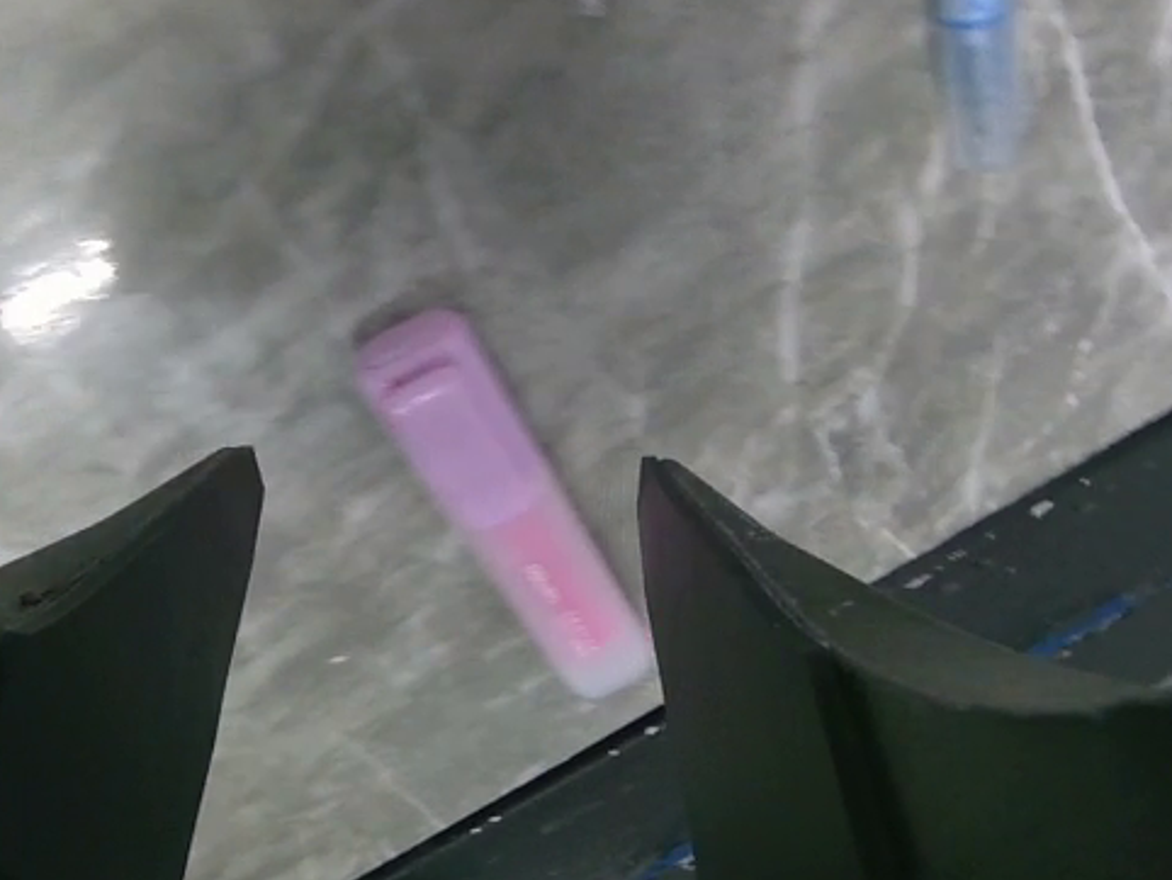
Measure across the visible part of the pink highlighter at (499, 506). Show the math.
Real size: about 2.4 cm
Edge pixels: (460, 531), (555, 472)
Size in the image = sqrt((555 - 460)^2 + (531 - 472)^2) = 112 px
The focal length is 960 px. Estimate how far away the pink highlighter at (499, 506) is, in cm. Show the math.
Depth = focal length * real size / size in the image = 960 * 2.4 / 112 = 20.6 cm
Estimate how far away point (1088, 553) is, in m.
0.274
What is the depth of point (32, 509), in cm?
18.8
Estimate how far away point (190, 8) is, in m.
0.147
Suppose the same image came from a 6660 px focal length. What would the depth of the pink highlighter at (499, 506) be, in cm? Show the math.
Depth = focal length * real size / size in the image = 6660 * 2.4 / 112 = 142.7 cm
